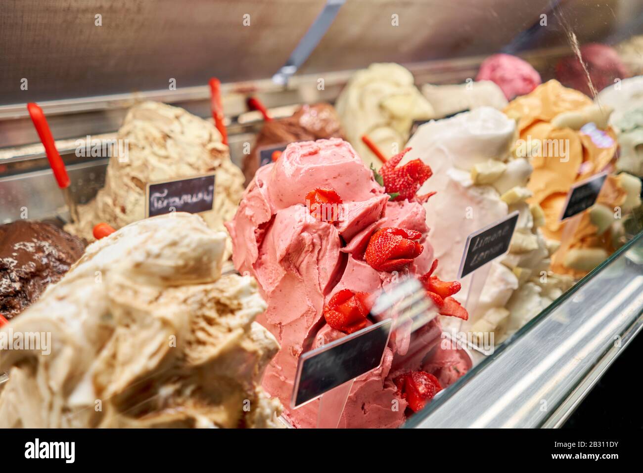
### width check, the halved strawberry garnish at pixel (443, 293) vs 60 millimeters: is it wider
No

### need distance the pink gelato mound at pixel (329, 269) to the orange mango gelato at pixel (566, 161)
398 millimeters

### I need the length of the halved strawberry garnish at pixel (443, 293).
47 millimeters

